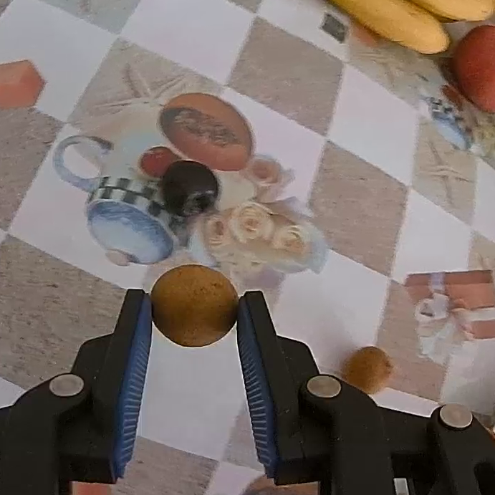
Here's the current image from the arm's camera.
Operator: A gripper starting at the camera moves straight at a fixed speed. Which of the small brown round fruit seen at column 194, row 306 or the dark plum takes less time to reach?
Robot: The small brown round fruit.
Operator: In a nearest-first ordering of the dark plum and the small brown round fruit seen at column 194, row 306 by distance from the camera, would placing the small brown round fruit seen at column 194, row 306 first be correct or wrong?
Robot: Correct.
